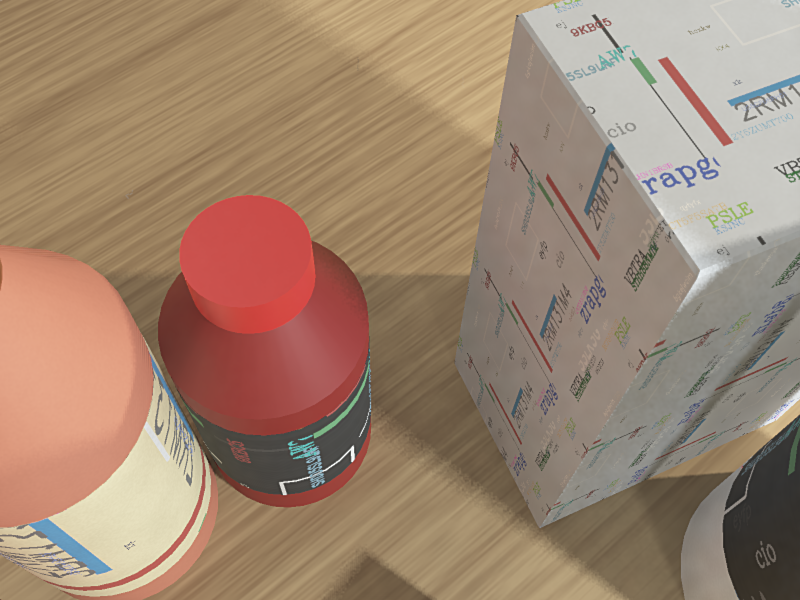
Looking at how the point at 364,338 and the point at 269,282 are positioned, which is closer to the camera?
the point at 269,282

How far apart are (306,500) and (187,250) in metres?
0.116

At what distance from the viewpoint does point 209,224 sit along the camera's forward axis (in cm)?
20.5

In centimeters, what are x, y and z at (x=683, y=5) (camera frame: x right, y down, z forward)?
(5.5, -5.8, 17.3)

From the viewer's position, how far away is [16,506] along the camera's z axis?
7.17 inches

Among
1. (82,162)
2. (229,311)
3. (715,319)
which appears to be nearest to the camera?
(715,319)

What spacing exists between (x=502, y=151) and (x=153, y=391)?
9.9cm

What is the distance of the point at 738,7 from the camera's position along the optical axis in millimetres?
174

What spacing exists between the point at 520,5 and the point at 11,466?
31.1 cm

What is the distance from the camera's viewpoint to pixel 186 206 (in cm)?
34.7

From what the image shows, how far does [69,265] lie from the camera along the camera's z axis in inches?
7.70

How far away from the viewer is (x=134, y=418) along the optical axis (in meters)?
0.197

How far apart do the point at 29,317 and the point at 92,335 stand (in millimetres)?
16

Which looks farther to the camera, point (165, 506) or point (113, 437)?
point (165, 506)

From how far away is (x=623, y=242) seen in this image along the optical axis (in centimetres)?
16.4

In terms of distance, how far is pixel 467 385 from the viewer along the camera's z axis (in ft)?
1.017

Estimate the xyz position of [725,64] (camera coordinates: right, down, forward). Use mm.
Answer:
(61, -44, 166)

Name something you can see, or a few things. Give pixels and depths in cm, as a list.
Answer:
- bottle (269, 351): 21.1 cm
